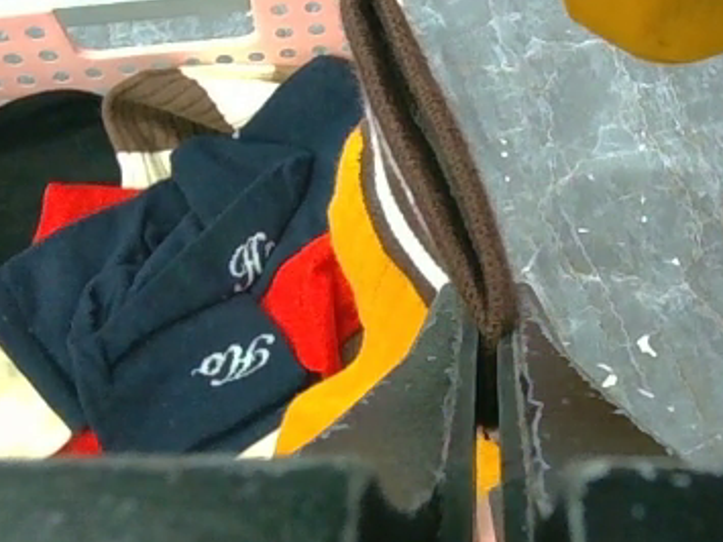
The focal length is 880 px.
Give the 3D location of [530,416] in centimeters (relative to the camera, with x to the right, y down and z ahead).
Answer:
(1.7, 1.5, 8.8)

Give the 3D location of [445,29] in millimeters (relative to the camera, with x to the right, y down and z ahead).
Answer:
(46, -131, 469)

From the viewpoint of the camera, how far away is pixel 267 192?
393 millimetres

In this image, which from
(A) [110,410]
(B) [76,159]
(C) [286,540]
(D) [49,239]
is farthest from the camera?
(B) [76,159]

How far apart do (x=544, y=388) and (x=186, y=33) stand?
0.35 m

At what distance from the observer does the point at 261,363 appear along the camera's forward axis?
366mm

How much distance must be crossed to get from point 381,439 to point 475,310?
0.04m

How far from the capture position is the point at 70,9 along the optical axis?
0.38m

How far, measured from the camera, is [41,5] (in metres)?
0.38

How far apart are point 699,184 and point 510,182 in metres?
0.10

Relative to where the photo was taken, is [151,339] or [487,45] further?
[487,45]

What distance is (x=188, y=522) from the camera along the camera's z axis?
0.116ft

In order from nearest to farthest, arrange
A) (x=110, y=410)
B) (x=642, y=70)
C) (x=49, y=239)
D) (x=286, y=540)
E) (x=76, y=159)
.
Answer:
1. (x=286, y=540)
2. (x=110, y=410)
3. (x=49, y=239)
4. (x=76, y=159)
5. (x=642, y=70)

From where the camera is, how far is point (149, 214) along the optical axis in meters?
0.40

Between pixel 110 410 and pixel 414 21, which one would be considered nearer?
pixel 110 410

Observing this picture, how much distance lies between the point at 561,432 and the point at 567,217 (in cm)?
35.8

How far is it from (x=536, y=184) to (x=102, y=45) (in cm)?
21.4

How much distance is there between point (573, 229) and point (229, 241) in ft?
0.54

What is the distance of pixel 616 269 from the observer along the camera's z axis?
41.8 centimetres

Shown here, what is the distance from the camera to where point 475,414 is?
0.10 m

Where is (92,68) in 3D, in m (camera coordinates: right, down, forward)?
(-0.120, -0.093, 0.416)

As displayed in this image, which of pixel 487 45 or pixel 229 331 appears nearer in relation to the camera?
pixel 229 331

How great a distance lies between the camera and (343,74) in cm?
41.1
